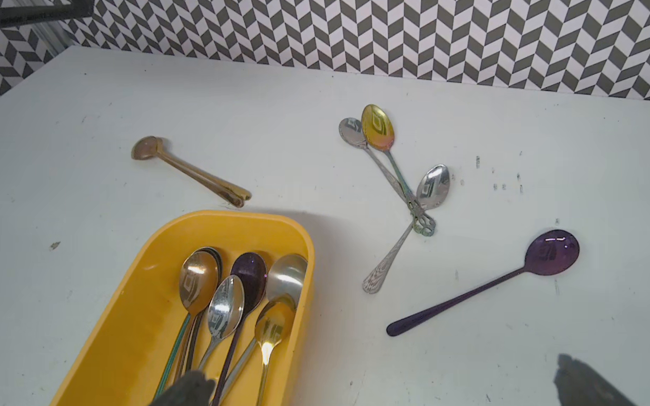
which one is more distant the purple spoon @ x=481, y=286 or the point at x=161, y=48 the point at x=161, y=48
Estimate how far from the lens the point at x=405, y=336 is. around 33.4 centimeters
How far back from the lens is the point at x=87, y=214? around 45.5 centimeters
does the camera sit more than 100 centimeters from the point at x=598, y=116 no
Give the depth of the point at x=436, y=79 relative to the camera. around 54.2 centimeters
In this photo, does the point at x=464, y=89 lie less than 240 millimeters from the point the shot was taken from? no
